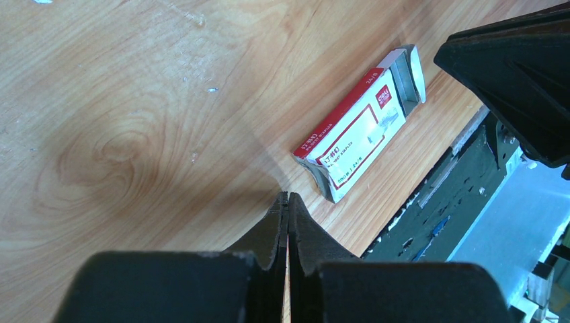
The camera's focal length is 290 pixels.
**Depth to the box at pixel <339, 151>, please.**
5.9 inches.

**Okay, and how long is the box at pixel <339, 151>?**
3.5 inches.

